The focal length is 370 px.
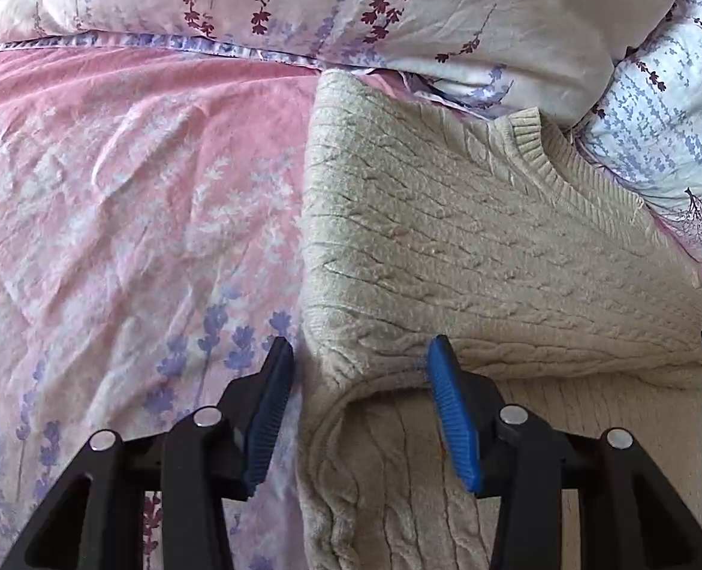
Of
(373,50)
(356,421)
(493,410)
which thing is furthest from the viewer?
(373,50)

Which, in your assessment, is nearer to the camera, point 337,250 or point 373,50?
point 337,250

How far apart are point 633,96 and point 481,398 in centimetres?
30.4

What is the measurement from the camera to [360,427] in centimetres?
11.2

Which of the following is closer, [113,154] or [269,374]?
[269,374]

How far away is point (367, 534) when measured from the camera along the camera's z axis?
0.099m

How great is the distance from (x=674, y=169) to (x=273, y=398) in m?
0.389

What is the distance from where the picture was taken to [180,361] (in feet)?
0.375

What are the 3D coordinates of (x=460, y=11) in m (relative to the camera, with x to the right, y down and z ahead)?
(0.058, -0.146, 0.152)

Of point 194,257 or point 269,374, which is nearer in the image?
point 269,374

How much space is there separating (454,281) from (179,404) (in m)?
0.112

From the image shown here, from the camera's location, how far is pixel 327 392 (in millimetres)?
104

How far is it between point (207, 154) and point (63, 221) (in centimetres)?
7.3

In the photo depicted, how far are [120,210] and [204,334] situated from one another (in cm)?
6.4

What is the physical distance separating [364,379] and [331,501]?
39 millimetres

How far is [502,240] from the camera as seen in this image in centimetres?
16.8

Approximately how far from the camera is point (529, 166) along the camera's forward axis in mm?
223

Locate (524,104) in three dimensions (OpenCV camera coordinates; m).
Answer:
(0.119, -0.123, 0.212)

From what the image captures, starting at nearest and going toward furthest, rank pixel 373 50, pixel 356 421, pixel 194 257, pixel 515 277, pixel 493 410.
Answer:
1. pixel 493 410
2. pixel 356 421
3. pixel 194 257
4. pixel 515 277
5. pixel 373 50

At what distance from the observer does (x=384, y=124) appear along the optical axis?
0.162m

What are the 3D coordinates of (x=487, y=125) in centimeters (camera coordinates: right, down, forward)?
(9.2, -10.7, 22.0)

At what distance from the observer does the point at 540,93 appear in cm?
20.5

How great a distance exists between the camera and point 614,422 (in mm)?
160
